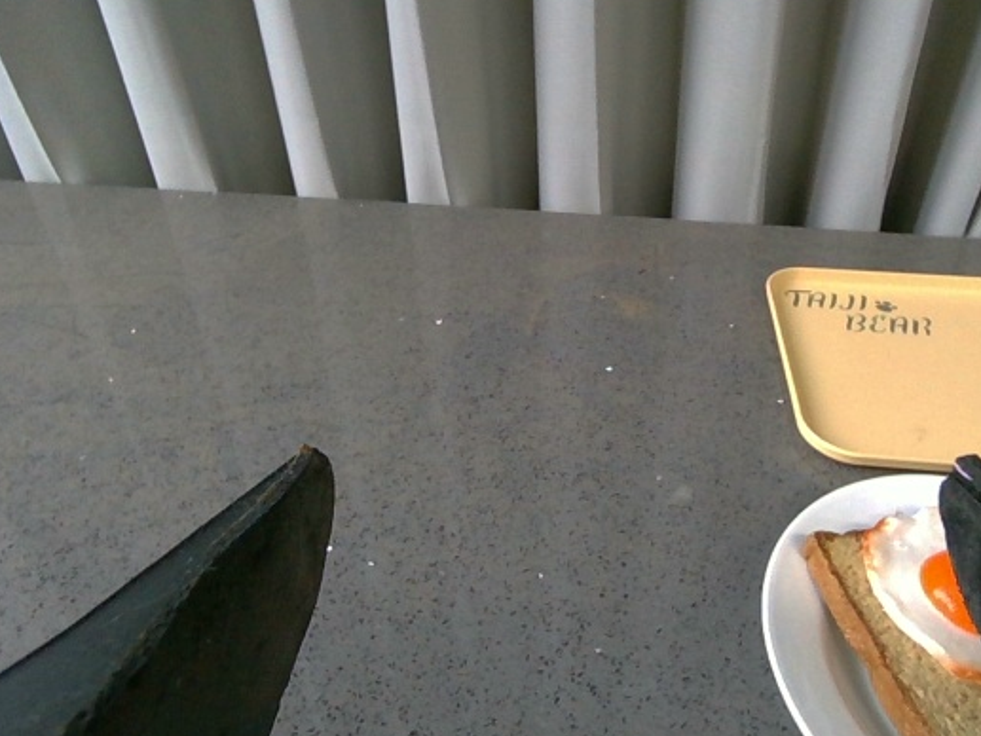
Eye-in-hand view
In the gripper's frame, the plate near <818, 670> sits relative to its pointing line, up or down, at 21.3cm down.
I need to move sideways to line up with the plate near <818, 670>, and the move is 9.7cm right.
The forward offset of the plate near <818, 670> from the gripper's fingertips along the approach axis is 11.8cm.
